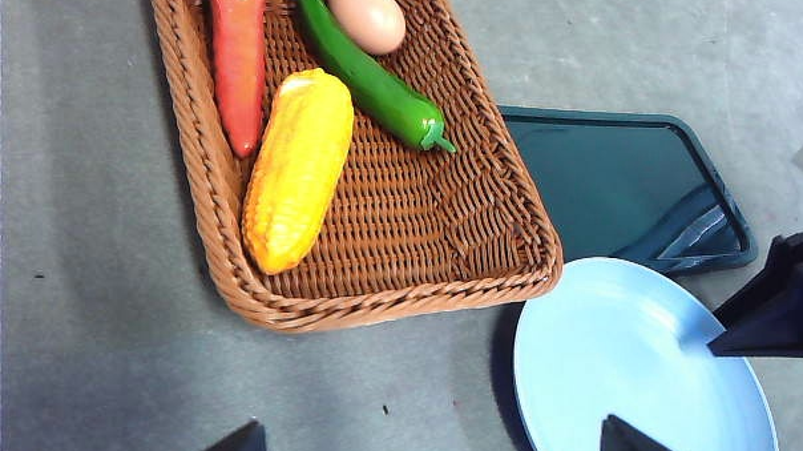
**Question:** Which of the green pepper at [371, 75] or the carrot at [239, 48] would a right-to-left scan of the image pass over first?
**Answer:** The green pepper.

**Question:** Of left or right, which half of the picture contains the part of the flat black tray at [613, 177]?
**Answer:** Right.

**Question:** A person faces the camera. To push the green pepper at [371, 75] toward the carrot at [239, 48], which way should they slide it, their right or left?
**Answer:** Right.

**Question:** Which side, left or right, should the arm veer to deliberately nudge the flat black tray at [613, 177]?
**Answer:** Right.

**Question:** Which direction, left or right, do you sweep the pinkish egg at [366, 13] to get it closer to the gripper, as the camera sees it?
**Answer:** Right.

